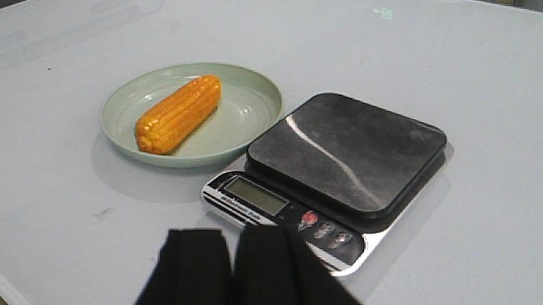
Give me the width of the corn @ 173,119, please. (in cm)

Roughly 4.4 cm

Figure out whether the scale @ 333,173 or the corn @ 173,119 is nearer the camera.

The scale

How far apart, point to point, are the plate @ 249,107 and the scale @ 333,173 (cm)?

Roughly 17.7 cm

